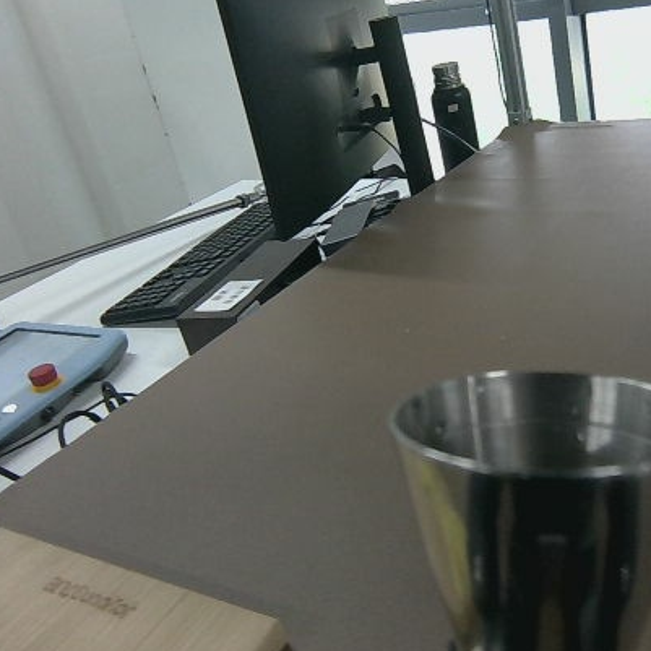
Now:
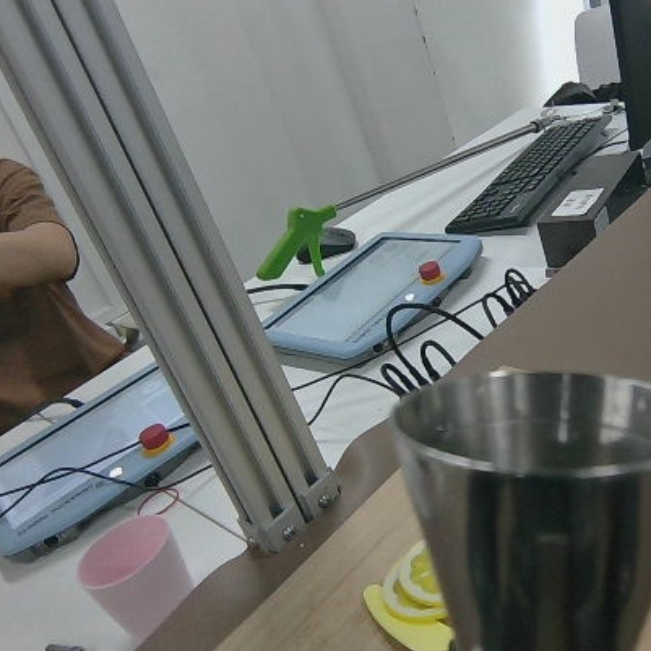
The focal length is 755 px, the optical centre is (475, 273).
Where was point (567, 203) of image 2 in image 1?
[217, 296]
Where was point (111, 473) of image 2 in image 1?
out of view
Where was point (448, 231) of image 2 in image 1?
[103, 321]
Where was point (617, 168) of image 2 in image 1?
[282, 257]
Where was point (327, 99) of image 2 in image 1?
[45, 155]
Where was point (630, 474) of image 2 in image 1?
on the gripper
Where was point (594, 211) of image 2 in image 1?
[241, 307]
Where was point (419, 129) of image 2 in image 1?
[152, 192]
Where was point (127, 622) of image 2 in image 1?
out of view
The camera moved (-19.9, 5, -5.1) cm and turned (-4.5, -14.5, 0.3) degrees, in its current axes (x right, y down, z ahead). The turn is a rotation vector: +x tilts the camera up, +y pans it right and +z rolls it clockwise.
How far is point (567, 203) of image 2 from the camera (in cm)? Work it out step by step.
In image 1: (217, 296)
Lens distortion: small
With the camera's turn undone = (217, 296) rotated by (4.5, 14.5, -0.3) degrees = (417, 237)
Disparity in x = 417 - 567 = -150 px
Pixels from centre = 417 - 475 = -58 px
Depth = (focal length × move right - pixels from centre × move ahead) / disparity = (755 × (-19.9) - (-58) × (-5.1)) / (-150) = (-15024.5 - 295.8) / (-150) = -15320.3 / (-150) = 102.1 cm
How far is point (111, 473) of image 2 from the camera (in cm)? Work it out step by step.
In image 1: out of view, so can't triangulate
Depth by eye ≈ 80.3 cm
